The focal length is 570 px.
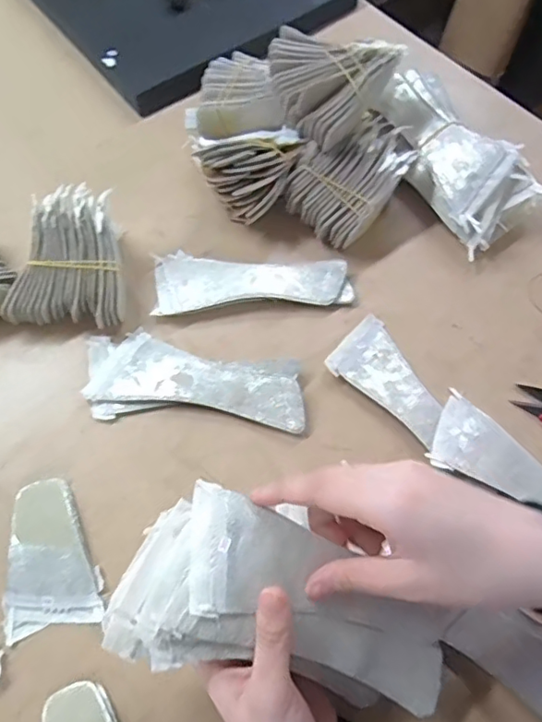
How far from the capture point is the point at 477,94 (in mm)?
584

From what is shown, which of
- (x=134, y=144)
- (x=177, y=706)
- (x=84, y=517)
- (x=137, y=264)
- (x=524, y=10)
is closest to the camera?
(x=177, y=706)

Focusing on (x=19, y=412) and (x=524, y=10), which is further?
(x=524, y=10)

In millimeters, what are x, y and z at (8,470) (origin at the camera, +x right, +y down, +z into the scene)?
(-188, 79, 407)

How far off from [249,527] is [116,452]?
5.79 inches

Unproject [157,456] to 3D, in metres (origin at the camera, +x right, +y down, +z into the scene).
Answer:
(-0.083, 0.070, 0.415)

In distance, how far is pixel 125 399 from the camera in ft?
1.40

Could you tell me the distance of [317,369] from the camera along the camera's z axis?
0.45 m

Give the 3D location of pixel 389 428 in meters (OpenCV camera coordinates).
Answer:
(0.089, 0.051, 0.431)

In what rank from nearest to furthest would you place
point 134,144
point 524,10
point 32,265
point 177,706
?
point 177,706
point 32,265
point 134,144
point 524,10

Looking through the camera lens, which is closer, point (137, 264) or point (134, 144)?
point (137, 264)

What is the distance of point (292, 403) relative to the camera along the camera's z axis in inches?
16.82

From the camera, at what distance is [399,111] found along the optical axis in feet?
1.69

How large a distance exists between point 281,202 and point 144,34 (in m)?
0.27

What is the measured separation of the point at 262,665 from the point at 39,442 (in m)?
0.23

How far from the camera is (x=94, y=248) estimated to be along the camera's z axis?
17.43 inches

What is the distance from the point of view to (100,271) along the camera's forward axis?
1.437ft

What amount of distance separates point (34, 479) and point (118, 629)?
0.519 ft

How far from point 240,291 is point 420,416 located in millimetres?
174

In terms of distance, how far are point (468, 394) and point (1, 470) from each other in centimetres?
35.5

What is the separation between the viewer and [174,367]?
43.7cm

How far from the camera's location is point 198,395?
429 millimetres

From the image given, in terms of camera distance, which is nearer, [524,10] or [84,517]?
[84,517]
